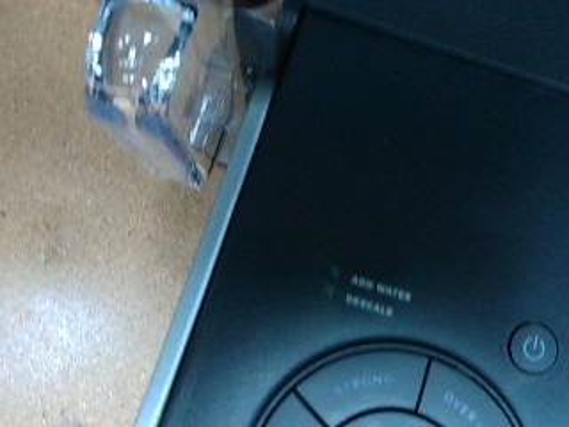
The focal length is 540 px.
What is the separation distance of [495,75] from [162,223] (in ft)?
1.095

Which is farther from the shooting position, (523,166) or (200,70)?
(200,70)

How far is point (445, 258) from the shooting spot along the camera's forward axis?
0.435 feet

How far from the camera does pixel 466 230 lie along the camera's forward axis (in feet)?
0.439

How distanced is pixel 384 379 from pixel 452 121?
2.57 inches

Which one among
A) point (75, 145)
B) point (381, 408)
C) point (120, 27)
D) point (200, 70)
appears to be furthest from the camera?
point (75, 145)

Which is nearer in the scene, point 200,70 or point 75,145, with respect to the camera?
point 200,70

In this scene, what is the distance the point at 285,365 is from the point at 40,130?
1.248 ft

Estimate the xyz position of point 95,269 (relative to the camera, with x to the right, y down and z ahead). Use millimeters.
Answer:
(-154, 44, 425)

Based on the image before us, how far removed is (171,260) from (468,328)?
0.329m

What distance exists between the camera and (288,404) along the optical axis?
12.5 cm

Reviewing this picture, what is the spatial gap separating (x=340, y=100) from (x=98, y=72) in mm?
82

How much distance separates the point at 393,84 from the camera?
0.453 feet

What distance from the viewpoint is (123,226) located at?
0.430 m

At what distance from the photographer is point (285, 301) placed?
129 mm

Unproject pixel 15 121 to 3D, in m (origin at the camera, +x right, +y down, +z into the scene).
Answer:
(-0.220, -0.072, 0.435)

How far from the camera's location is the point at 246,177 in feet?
0.435

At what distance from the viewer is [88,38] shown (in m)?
0.447

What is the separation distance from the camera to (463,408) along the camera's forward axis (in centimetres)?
12.7

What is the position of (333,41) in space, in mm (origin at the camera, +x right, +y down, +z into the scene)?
(10, -43, 139)

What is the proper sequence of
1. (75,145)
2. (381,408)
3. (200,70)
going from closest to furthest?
(381,408)
(200,70)
(75,145)

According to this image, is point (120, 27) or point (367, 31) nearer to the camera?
point (367, 31)

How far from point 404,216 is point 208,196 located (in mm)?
319
